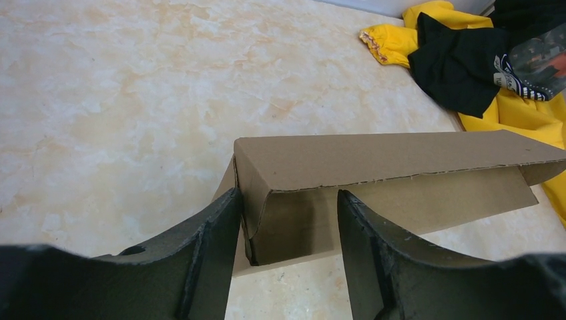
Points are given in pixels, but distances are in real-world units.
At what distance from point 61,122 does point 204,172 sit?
0.16 m

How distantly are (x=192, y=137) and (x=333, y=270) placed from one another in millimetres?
235

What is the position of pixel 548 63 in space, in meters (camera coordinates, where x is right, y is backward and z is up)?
(0.515, -0.561, 0.192)

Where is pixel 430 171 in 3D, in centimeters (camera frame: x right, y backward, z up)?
(8.1, -16.3, -0.6)

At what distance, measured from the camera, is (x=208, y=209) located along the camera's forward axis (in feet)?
0.38

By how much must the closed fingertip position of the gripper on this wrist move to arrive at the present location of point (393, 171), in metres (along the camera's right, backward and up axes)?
(0.058, -0.008, 0.013)

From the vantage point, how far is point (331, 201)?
0.17 meters

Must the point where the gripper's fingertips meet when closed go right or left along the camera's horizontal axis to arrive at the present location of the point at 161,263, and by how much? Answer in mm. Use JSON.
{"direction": "left", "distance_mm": 26}

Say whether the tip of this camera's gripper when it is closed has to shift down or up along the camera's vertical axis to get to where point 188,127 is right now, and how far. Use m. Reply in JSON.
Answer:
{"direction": "up", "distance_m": 0.060}

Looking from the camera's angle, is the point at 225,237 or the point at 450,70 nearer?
the point at 225,237

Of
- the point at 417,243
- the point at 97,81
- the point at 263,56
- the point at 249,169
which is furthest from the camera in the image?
the point at 263,56

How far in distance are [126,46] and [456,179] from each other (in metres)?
0.40

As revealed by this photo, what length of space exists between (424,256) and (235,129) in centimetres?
32.9

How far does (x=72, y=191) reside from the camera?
28.0 cm

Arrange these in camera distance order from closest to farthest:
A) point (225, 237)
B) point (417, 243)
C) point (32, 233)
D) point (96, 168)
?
point (417, 243) → point (225, 237) → point (32, 233) → point (96, 168)

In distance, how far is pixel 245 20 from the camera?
463 millimetres

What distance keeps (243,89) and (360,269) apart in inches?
13.60

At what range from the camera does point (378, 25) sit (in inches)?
21.90

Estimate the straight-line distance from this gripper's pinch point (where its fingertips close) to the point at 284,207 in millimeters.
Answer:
7

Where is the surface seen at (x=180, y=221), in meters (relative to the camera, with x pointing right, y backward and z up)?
(-0.114, -0.307, -0.065)

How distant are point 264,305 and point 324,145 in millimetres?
213

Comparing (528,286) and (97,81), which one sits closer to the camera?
(528,286)

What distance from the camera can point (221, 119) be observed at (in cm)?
37.4

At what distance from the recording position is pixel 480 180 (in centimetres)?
22.9

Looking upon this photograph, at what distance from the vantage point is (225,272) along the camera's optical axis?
116 mm

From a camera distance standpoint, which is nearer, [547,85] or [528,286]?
[528,286]

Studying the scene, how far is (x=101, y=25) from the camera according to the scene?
1.196 feet
